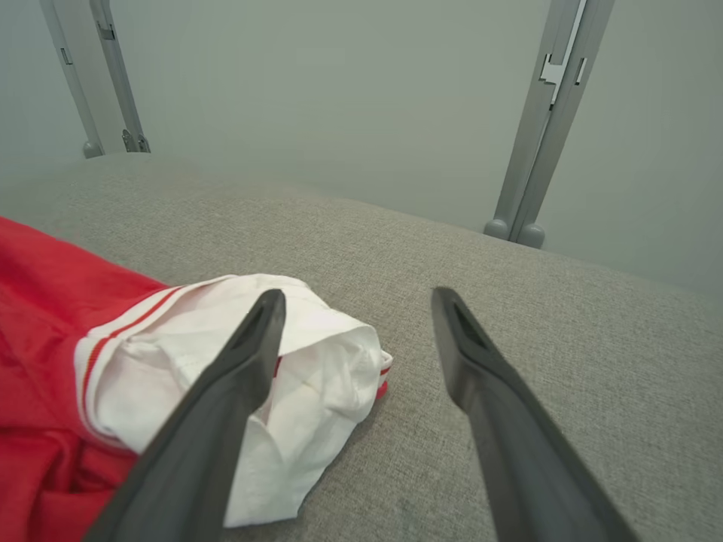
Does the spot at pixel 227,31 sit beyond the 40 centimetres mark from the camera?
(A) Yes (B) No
A
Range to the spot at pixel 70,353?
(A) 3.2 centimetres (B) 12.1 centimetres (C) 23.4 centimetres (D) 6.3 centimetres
B
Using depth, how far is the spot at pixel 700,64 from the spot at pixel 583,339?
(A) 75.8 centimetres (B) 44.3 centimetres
B
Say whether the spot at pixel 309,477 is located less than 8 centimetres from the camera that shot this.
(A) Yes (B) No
B
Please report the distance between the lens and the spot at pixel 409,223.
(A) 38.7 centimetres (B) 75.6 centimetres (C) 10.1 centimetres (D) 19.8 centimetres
A
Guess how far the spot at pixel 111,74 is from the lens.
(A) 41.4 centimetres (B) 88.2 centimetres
B
